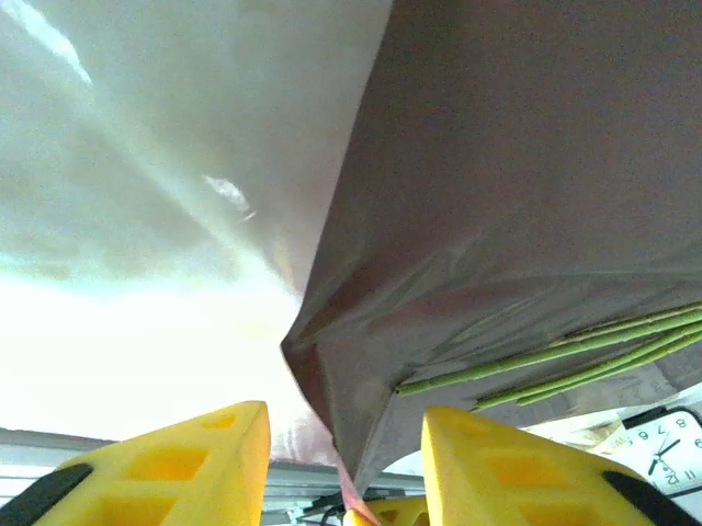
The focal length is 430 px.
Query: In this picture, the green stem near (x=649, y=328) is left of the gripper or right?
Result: Right!
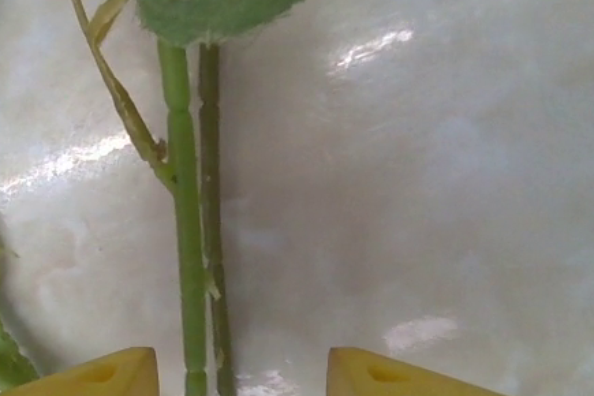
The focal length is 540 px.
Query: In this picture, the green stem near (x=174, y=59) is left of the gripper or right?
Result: Left!
